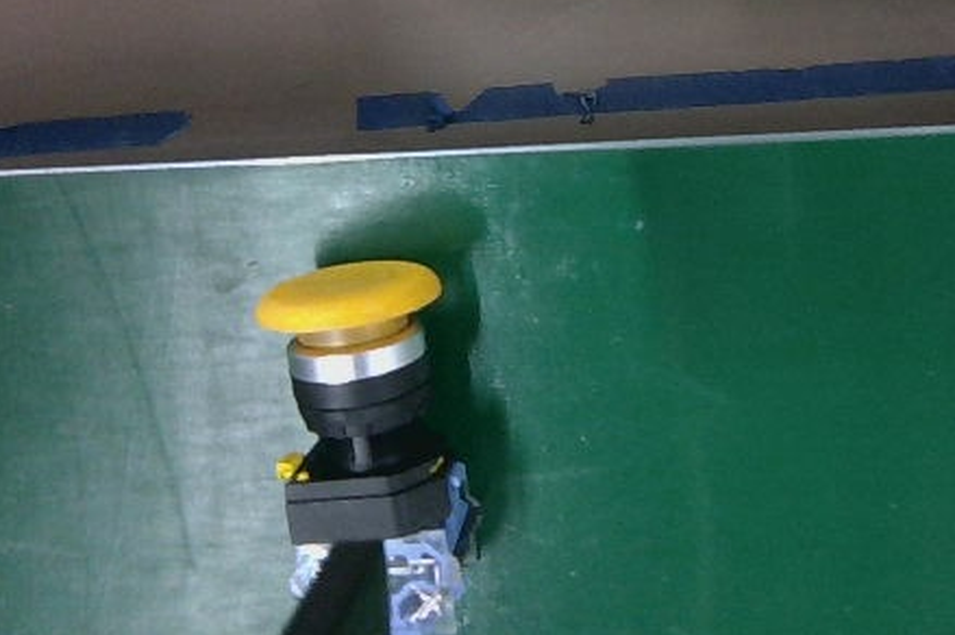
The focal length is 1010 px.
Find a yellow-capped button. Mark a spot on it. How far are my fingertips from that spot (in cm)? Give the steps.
Where the fingertips would meet: pixel (687, 555), depth ≈ 16.0 cm
Yellow-capped button: pixel (336, 305), depth ≈ 21.4 cm
Ahead = object depth - fingertip depth = 21.4 - 16.0 = 5.4 cm
Right of the fingertips ≈ -7.0 cm
Down from the fingertips ≈ -3.4 cm
Distance = √(ahead² + right² + down²) = √(5.4² + (-7.0)² + (-3.4)²) = 9.5 cm
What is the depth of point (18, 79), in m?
0.303
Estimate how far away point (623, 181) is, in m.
0.231
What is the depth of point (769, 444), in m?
0.235
